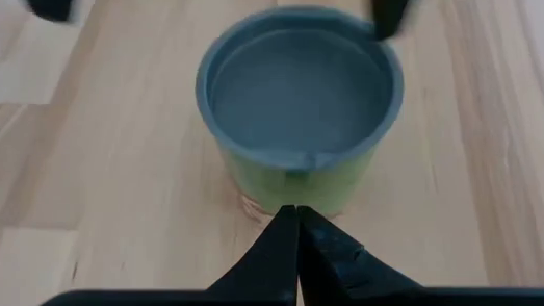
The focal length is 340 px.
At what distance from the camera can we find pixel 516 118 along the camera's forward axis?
193 mm

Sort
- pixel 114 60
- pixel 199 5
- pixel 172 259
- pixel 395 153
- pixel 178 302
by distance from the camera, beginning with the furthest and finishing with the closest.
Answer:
pixel 199 5 > pixel 114 60 > pixel 395 153 > pixel 172 259 > pixel 178 302

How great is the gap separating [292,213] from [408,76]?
15.1 centimetres

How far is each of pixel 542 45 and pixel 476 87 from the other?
5.8cm

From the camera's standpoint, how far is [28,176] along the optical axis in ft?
0.624

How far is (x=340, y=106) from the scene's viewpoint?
0.120 m

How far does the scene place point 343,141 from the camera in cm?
11.5

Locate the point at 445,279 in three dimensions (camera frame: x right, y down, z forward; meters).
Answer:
(0.081, 0.059, 0.156)

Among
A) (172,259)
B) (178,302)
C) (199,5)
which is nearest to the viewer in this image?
(178,302)

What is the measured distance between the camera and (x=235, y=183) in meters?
0.183

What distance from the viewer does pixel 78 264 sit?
0.544ft

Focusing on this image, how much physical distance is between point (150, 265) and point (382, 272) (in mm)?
133

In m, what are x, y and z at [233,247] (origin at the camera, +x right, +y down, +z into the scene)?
(-0.019, 0.047, 0.167)

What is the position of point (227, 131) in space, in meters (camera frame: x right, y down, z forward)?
(-0.016, -0.007, 0.118)

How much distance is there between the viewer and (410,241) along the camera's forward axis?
165 millimetres

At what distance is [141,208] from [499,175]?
190 mm

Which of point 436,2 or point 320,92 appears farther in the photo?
point 436,2

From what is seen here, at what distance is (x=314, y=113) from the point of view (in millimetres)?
120

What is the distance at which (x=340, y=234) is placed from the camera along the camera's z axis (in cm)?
8.3

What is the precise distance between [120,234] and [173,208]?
30mm

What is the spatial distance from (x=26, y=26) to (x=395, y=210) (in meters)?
0.283

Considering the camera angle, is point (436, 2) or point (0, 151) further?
point (436, 2)

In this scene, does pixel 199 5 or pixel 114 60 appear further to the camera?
pixel 199 5
